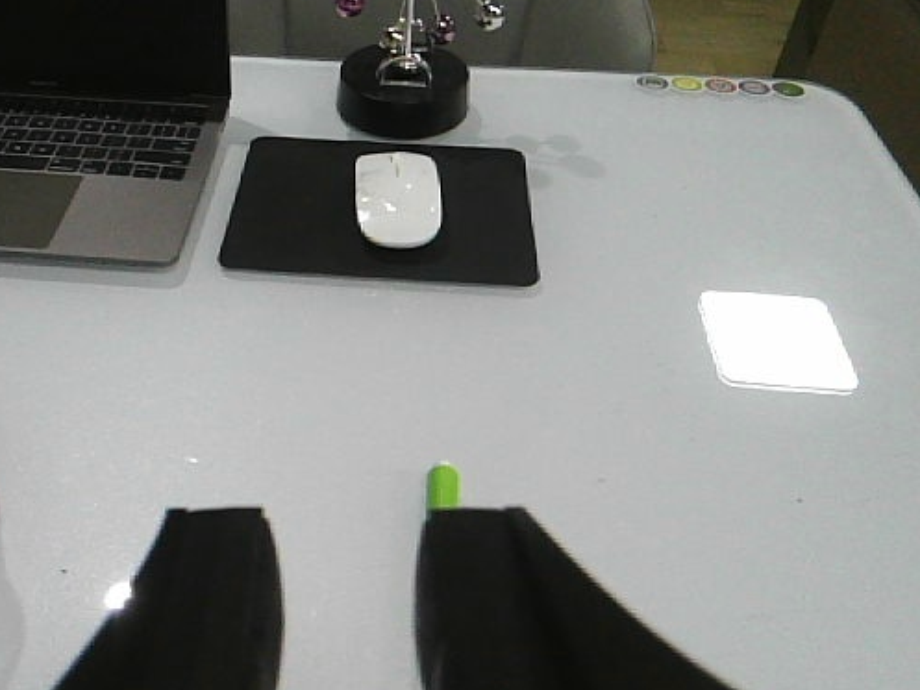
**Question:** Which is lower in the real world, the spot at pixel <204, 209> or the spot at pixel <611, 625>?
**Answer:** The spot at pixel <204, 209>

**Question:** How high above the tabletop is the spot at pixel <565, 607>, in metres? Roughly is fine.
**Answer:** 0.30 metres

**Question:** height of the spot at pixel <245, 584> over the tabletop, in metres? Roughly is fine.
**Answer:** 0.29 metres

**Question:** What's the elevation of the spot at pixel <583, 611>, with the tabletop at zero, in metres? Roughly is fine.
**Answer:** 0.30 metres

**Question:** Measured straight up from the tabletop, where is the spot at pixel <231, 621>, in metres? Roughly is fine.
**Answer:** 0.30 metres

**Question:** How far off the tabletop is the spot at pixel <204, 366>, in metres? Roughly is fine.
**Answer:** 0.00 metres

